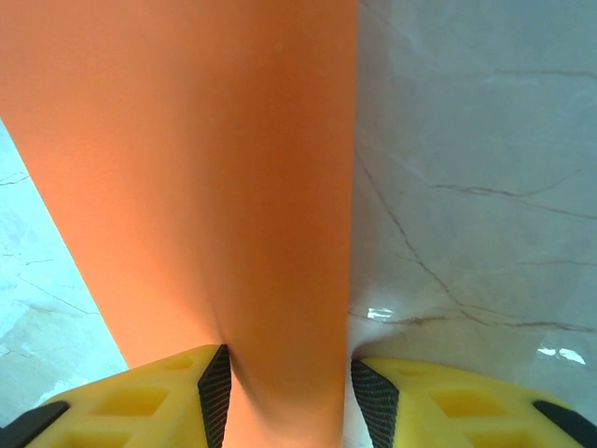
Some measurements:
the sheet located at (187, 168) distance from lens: 0.066 m.
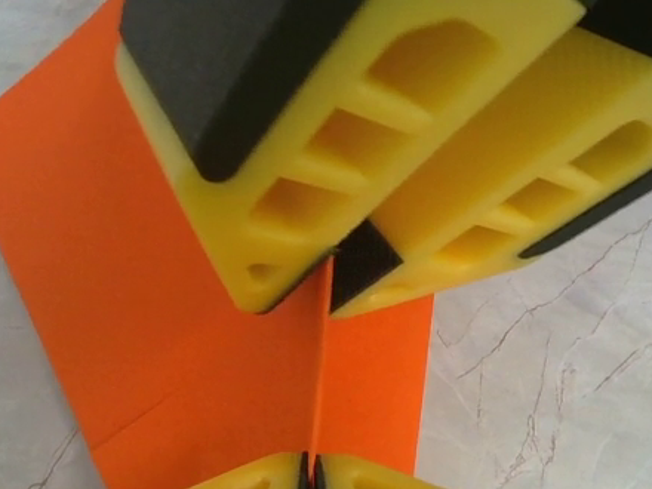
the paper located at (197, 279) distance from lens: 0.127 m.
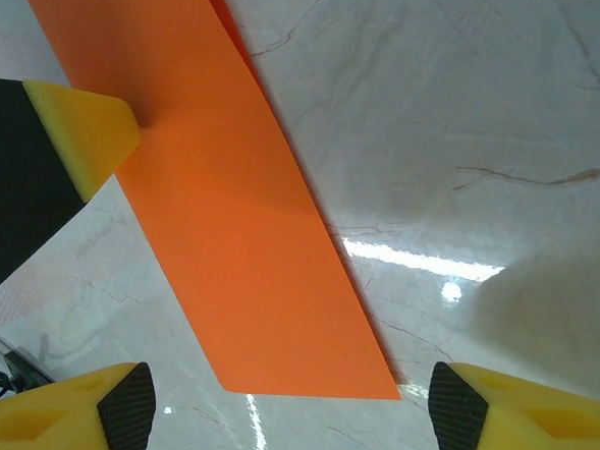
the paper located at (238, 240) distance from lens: 0.143 m.
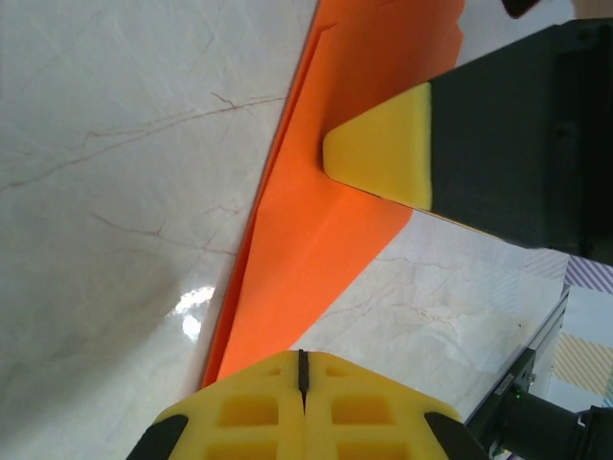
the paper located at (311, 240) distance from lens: 0.135 m.
